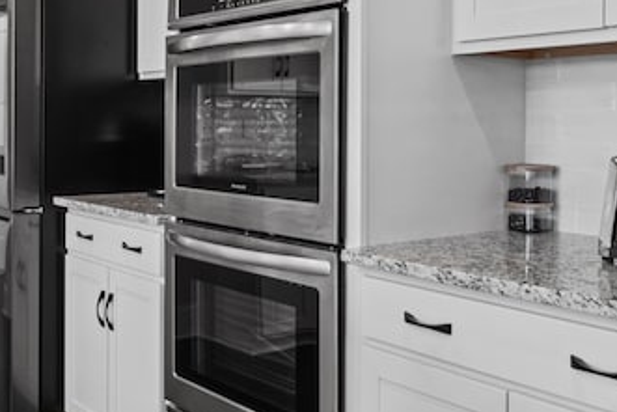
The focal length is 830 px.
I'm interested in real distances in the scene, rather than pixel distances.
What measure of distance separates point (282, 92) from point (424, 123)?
14.4 inches

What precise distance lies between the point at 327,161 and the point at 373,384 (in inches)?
20.5

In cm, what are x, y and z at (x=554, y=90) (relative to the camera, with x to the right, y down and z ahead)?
(67, -32, 227)

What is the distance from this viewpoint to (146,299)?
2668 millimetres

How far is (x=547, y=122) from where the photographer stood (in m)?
2.29

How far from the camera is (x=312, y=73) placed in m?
2.01

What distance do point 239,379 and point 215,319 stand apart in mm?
181

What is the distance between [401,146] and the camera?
2.03 meters

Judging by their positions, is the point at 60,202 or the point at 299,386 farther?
the point at 60,202

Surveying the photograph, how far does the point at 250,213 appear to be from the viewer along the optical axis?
220 centimetres

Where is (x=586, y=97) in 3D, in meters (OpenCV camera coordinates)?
(0.73, -0.29, 2.20)

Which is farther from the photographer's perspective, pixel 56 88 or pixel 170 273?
pixel 56 88

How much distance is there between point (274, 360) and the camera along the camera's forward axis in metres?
2.19

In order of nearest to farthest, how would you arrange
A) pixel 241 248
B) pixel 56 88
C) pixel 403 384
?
pixel 403 384 < pixel 241 248 < pixel 56 88

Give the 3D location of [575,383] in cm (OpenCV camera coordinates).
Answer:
(47, 31, 153)

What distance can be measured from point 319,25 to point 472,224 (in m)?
0.67

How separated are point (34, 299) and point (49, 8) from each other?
1.08m

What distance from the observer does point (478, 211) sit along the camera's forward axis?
222cm

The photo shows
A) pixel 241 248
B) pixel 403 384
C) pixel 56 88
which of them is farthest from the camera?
pixel 56 88

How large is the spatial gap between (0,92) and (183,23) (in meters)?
1.03

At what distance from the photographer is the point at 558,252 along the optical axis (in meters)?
1.96

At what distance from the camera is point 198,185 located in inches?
95.0

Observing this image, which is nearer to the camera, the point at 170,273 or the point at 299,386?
the point at 299,386
